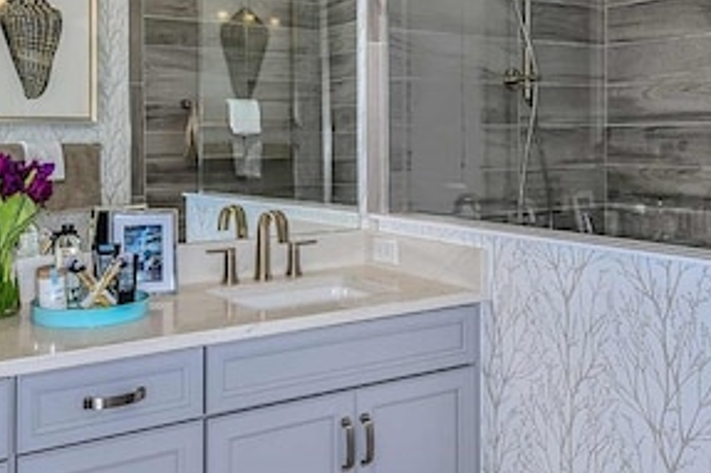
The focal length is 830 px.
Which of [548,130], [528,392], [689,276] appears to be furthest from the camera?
[548,130]

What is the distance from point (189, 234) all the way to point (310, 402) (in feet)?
2.13

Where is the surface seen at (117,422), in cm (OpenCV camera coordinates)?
(-47, 36, 168)

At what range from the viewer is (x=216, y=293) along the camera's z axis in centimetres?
222

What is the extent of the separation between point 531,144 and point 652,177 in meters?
0.45

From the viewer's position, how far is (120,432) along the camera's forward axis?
1683 mm

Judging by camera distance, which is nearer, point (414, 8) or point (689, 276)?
point (689, 276)

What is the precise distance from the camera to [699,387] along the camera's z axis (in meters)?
1.70

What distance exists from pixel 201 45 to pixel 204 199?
436 millimetres

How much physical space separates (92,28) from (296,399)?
1074 mm

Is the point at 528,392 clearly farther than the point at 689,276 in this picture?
Yes

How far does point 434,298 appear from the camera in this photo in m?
2.11

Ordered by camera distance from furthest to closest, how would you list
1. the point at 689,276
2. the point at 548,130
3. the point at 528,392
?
the point at 548,130 > the point at 528,392 > the point at 689,276

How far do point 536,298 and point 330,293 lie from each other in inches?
22.9

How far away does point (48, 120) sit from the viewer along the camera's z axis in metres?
2.07

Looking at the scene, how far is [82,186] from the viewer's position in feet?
6.96

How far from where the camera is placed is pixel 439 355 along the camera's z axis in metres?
2.13

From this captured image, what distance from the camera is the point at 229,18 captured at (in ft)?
7.72

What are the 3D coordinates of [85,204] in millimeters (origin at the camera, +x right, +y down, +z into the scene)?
(-691, -87, 2126)

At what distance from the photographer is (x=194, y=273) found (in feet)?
7.65

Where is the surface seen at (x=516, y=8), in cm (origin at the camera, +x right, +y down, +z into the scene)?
(50, -71, 249)

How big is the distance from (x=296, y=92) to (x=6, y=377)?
4.16ft
